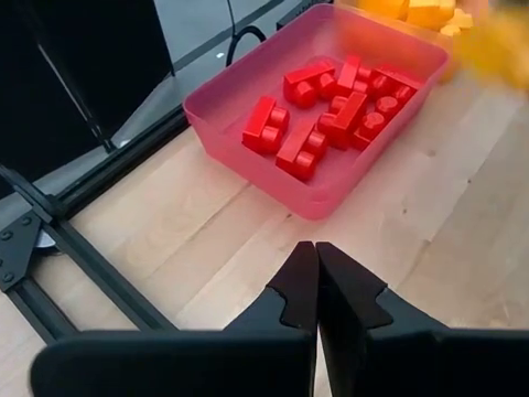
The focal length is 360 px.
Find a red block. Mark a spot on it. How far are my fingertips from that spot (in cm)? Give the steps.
Where the fingertips would meet: pixel (312, 264), depth ≈ 11.0 cm
Red block: pixel (268, 122), depth ≈ 41.4 cm
Forward = object depth − fingertip depth = 41.4 − 11.0 = 30.4 cm
Right of the fingertips ≈ -2.3 cm
Down from the fingertips ≈ -11.0 cm
Distance = √(forward² + right² + down²) = √(30.4² + (-2.3)² + (-11.0)²) = 32.4 cm
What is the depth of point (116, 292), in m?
0.316
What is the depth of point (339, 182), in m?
0.331
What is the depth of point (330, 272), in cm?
8.3
